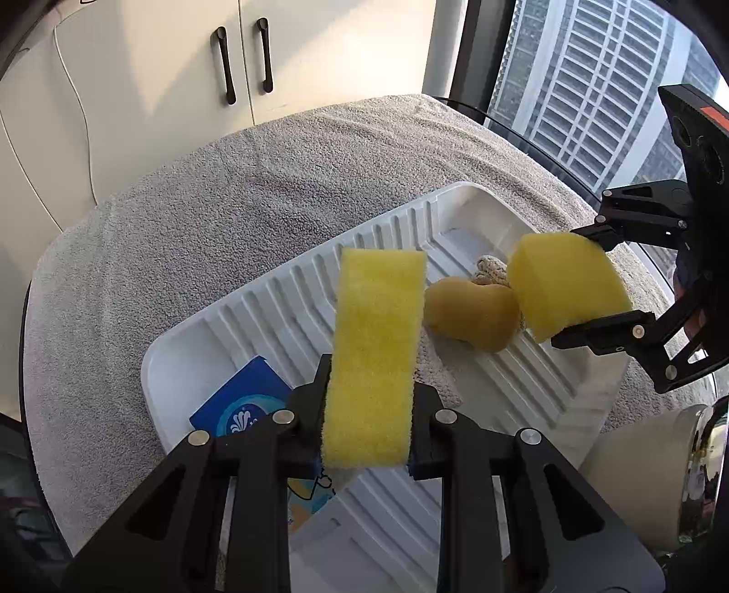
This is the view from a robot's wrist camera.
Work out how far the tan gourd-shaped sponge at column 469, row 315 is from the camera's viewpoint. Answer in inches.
5.6 in

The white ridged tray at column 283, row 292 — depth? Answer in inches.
6.1 in

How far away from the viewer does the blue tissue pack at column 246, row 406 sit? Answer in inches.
4.4 in

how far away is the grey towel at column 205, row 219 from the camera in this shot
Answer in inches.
8.3 in

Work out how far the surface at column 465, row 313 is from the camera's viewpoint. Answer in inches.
5.6 in

